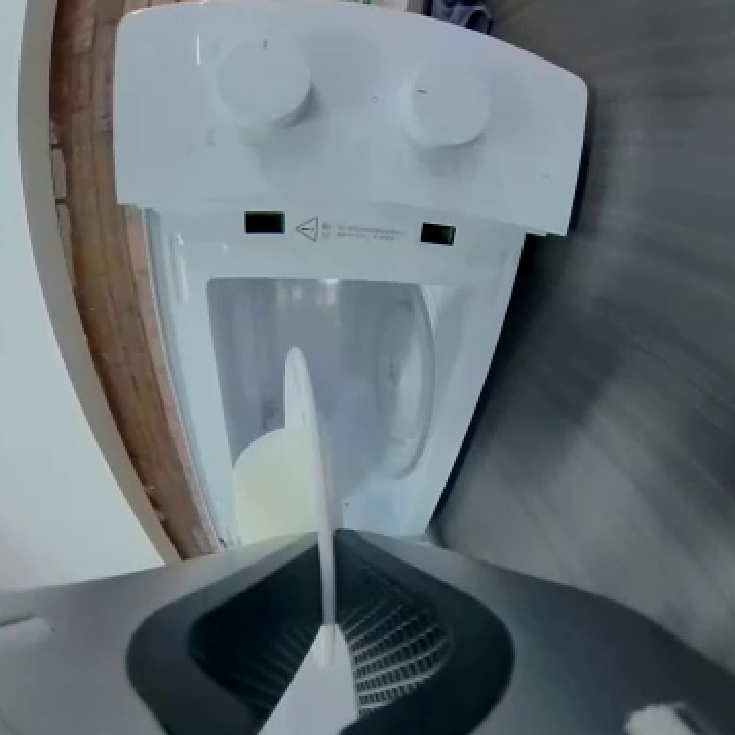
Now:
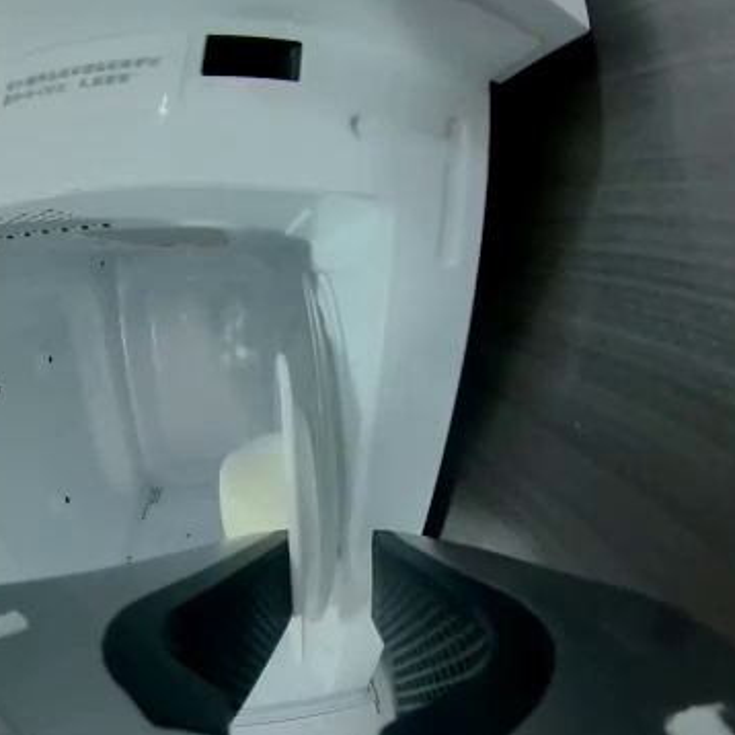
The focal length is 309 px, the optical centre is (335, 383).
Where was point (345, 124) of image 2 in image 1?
[466, 261]
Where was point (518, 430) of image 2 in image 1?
[517, 375]
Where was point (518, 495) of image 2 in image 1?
[515, 402]
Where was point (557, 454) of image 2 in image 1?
[529, 385]
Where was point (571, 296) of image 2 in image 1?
[541, 327]
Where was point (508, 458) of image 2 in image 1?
[512, 387]
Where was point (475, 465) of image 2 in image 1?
[499, 389]
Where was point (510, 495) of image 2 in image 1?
[512, 402]
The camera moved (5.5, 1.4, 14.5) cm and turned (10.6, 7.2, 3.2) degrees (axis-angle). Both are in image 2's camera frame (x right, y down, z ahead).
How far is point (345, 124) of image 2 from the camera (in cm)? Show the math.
In image 1: (466, 261)
Lens distortion: too large to triangulate
Estimated depth ≈ 6.2 cm
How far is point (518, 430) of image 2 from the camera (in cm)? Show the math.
In image 1: (517, 375)
Lens distortion: too large to triangulate
Estimated depth ≈ 8.9 cm
